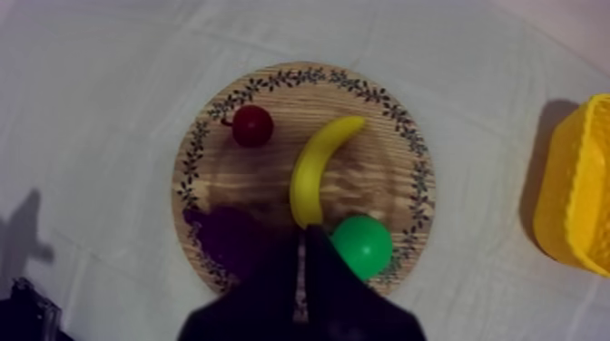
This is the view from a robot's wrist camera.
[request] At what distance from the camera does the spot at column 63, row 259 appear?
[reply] 15.2 in.
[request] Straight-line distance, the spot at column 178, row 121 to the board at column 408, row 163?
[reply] 11.1 in.
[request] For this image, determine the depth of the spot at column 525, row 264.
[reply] 15.5 in.
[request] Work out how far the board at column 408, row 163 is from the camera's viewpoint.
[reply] 15.7 in.
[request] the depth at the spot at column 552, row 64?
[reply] 16.9 in.
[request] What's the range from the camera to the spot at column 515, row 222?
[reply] 15.7 in.
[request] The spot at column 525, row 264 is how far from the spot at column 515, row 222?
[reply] 2.3 in.
